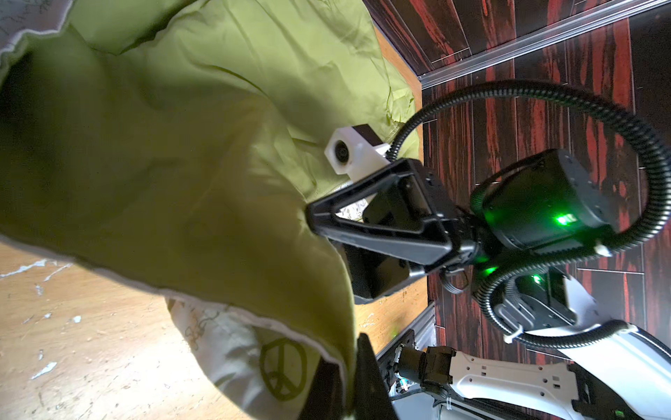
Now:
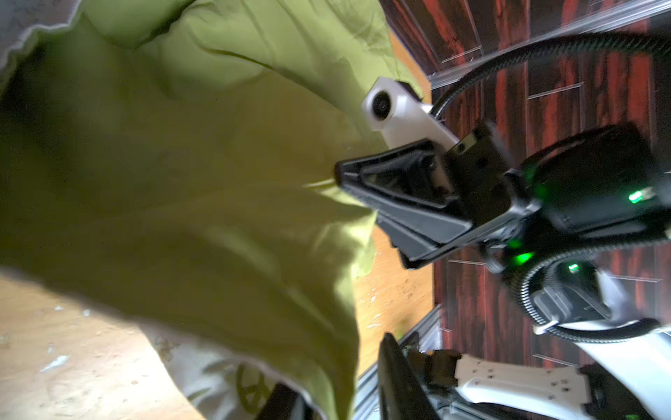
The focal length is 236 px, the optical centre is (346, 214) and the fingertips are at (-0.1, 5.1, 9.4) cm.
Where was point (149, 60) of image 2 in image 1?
[134, 68]
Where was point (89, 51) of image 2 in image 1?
[73, 57]
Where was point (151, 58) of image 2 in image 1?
[136, 67]
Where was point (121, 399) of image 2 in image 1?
[113, 403]
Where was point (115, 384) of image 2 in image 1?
[107, 389]
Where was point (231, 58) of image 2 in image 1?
[218, 73]
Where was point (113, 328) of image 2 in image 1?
[104, 334]
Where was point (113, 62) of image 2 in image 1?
[97, 69]
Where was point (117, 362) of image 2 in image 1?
[109, 367]
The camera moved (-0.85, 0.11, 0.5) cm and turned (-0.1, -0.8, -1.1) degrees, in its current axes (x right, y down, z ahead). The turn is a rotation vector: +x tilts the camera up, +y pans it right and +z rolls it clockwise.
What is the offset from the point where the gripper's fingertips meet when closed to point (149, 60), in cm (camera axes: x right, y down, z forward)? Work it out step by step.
In image 1: (134, 68)
Lens distortion: small
Corrected for the turn = (134, 68) rotated by (0.1, 0.8, 1.1) degrees = (142, 65)
Parallax in x = 142 - 149 = -7 px, too small to triangulate
Depth by eye ≈ 18.3 cm
Right of the camera ≈ -15.4 cm
Down from the camera ≈ -11.2 cm
From the fingertips = (right, down, depth) - fingertips = (-15.4, -11.2, 18.3) - (-0.1, 5.1, 9.4) = (-15.3, -16.3, 8.9) cm
Is that point where the fingertips would close? no
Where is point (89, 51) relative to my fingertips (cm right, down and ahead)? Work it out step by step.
In image 1: (73, 57)
Lens distortion: small
Corrected for the turn = (73, 57) rotated by (0.1, 0.8, 1.1) degrees = (83, 54)
Parallax in x = 83 - 89 = -6 px, too small to triangulate
Depth by eye ≈ 15.4 cm
Right of the camera ≈ -16.8 cm
Down from the camera ≈ -9.9 cm
From the fingertips = (right, down, depth) - fingertips = (-16.8, -9.9, 15.4) - (-0.1, 5.1, 9.4) = (-16.7, -15.0, 6.0) cm
Is that point where the fingertips would close? no
